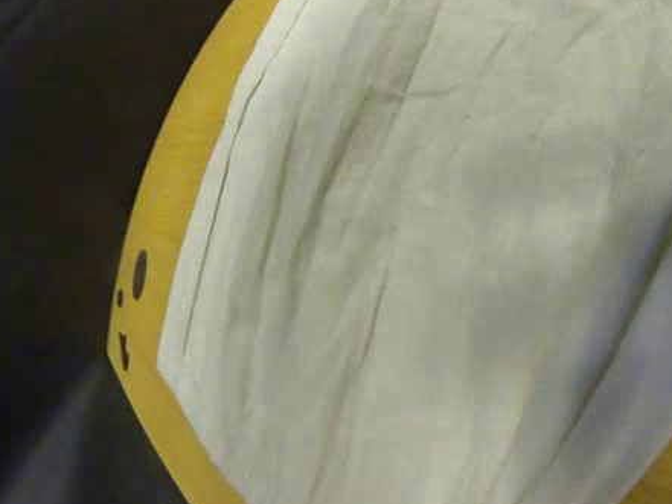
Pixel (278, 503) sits 21.9 cm from the camera.
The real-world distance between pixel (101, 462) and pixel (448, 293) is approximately 65.2 cm.
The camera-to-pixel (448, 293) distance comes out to 15.8 cm.
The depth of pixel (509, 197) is 14.7 cm.
